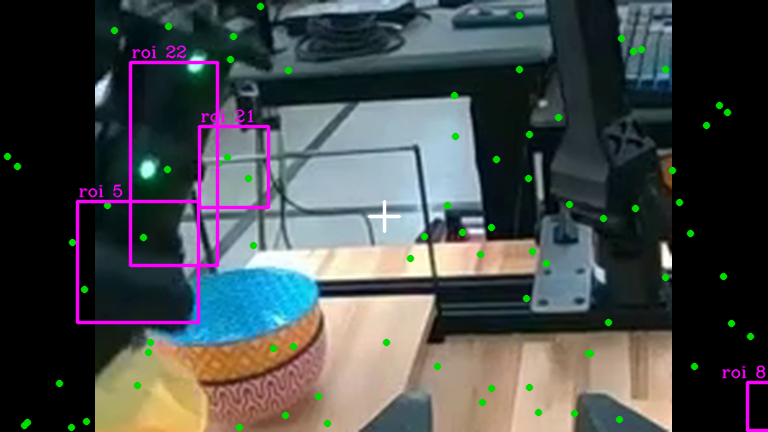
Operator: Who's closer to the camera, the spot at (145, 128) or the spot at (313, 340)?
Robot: spot at (145, 128)
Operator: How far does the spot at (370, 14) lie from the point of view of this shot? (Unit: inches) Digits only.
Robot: 48.2
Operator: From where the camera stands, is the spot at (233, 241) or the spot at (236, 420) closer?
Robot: spot at (236, 420)
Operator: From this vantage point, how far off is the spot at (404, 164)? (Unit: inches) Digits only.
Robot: 140.7
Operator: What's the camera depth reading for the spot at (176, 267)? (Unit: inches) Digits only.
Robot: 16.6
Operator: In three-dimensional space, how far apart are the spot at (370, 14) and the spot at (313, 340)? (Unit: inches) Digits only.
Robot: 29.1
